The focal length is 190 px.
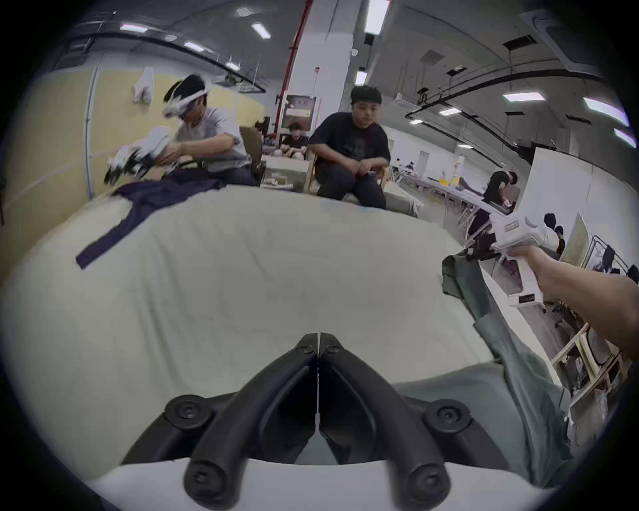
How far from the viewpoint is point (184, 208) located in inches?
20.57

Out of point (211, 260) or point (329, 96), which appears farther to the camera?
point (329, 96)

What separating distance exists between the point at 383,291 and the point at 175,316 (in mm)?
375

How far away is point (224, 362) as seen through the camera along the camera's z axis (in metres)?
0.190

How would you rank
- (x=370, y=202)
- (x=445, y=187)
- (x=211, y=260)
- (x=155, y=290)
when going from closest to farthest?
1. (x=155, y=290)
2. (x=211, y=260)
3. (x=445, y=187)
4. (x=370, y=202)

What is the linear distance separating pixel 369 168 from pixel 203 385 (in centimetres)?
131.6

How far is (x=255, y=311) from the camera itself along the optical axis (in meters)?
0.269

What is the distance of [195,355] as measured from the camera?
0.606 feet

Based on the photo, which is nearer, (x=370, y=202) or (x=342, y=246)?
(x=342, y=246)

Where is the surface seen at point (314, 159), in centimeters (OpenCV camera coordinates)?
(-3.3, -63.1, 114.0)

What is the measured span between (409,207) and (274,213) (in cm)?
141.3

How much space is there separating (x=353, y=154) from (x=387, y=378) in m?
1.304

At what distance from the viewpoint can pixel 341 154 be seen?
3.569 feet

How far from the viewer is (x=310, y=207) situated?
0.701m

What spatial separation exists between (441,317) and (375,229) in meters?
0.386

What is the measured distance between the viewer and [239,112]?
78.76 inches

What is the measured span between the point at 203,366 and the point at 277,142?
3794 millimetres

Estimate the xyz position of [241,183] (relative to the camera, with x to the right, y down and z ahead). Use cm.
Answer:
(-41.8, -39.2, 91.4)

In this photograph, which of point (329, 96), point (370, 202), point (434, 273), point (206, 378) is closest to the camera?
point (206, 378)

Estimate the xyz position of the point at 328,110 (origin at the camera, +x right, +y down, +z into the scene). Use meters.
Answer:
(0.174, -2.821, 2.959)

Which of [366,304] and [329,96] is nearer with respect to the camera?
[366,304]

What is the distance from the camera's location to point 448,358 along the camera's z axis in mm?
240

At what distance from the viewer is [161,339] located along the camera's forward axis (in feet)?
0.601
